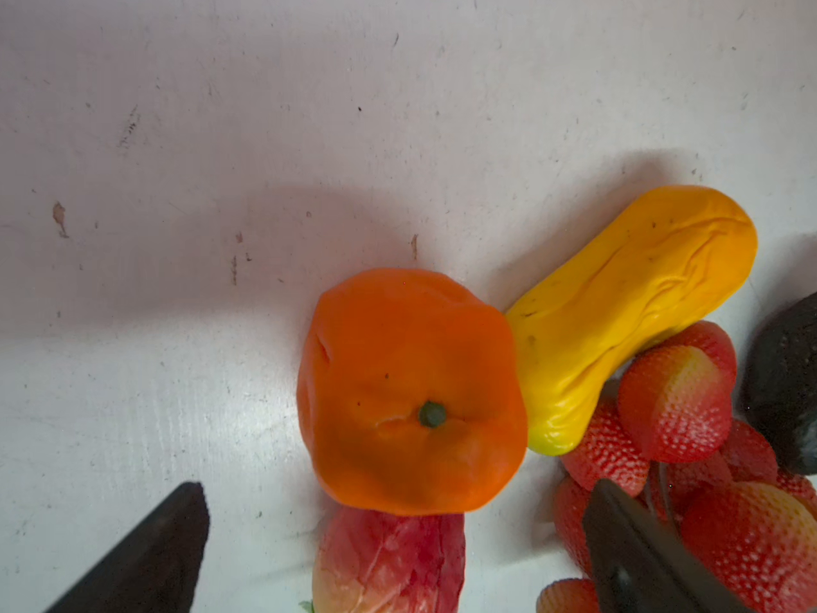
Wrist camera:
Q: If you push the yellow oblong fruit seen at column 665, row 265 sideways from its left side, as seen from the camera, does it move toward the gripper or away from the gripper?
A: away from the gripper
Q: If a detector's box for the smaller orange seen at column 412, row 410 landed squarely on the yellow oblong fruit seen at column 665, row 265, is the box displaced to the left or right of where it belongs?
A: right
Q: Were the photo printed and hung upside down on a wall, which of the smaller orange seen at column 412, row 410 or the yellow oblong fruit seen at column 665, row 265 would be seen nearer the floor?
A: the yellow oblong fruit
